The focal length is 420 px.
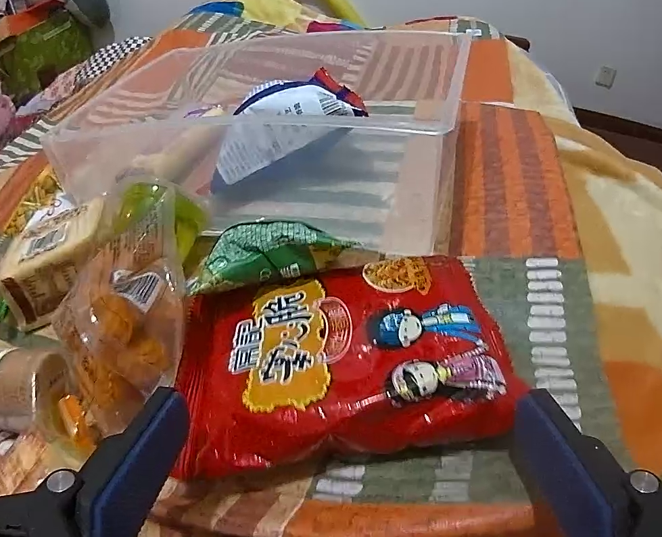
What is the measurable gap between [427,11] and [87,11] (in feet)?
4.552

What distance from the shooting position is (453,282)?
151 mm

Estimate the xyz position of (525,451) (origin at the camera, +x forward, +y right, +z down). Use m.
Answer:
(0.092, 0.050, 0.047)

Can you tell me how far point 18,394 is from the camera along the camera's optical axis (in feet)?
0.421

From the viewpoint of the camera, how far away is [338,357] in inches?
5.14

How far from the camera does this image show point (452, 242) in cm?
20.2

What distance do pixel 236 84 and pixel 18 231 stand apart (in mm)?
209

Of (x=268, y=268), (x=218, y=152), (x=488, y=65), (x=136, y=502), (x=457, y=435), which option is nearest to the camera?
(x=136, y=502)

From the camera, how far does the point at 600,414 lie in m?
0.117

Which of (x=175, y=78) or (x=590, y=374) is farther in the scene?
(x=175, y=78)

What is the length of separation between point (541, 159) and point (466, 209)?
0.068 meters

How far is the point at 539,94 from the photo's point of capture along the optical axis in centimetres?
46.9

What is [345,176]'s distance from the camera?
17.6 cm

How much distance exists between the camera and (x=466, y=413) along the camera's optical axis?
11.1 cm

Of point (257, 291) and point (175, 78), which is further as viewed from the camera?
point (175, 78)

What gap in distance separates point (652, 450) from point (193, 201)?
0.762 feet

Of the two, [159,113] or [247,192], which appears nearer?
[247,192]

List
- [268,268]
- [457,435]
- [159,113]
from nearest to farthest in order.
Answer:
[457,435] < [268,268] < [159,113]

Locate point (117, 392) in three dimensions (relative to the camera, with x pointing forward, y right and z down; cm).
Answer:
(13.4, -7.9, 4.4)

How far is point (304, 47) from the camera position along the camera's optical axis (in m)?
0.285

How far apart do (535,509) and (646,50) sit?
1.934 meters

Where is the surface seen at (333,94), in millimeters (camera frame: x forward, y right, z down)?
(234, 0, -104)

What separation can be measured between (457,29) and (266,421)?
0.700 metres
